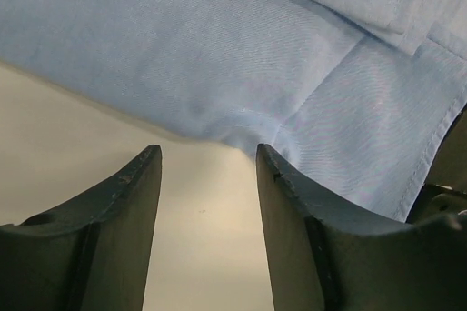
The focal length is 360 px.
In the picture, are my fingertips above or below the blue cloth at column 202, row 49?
below
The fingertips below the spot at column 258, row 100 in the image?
yes
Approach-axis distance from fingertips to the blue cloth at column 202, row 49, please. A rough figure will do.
about 3 cm
